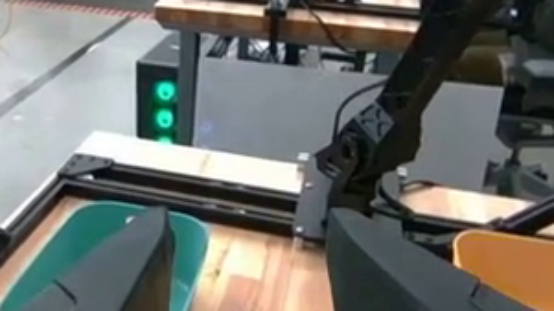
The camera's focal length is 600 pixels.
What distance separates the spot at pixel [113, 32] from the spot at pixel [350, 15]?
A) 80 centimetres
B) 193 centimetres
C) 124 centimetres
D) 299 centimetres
D)

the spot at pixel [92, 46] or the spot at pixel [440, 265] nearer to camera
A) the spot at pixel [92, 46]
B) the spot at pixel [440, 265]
B)

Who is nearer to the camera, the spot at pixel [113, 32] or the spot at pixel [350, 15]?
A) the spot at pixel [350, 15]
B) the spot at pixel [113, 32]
A)

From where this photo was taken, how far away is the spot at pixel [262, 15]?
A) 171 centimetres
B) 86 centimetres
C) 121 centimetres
A)

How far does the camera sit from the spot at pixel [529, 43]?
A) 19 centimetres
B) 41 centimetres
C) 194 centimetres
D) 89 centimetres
C)

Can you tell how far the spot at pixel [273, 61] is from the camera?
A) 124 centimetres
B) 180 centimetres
B)

